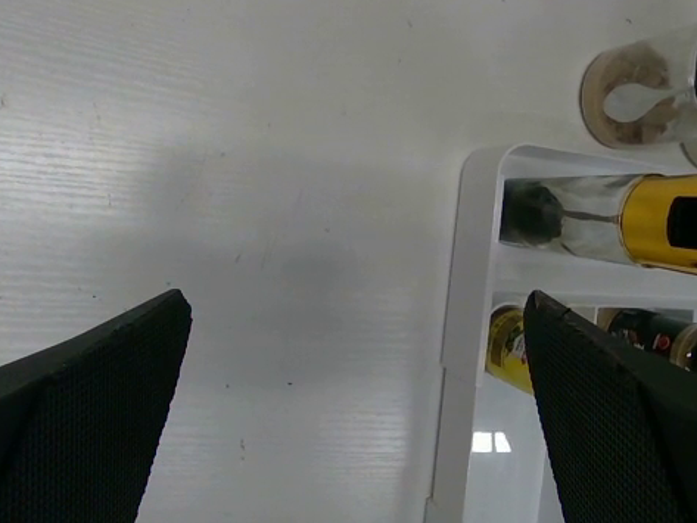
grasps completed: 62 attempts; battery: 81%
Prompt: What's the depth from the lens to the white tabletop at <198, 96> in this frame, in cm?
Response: 29.2 centimeters.

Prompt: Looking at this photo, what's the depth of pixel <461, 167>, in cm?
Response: 34.1 centimeters or so.

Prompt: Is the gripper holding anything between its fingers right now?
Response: No, there is nothing between the gripper's fingers.

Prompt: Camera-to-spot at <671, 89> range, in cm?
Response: The spot at <671, 89> sits about 29.7 centimeters away.

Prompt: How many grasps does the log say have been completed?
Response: The log says 62 grasp attempts have been completed.

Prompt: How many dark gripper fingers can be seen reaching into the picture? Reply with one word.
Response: Two

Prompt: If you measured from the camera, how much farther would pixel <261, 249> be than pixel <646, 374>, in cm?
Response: My estimate is 22.3 centimeters.

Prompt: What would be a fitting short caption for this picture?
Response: Gripper above a white table beside a container of jars

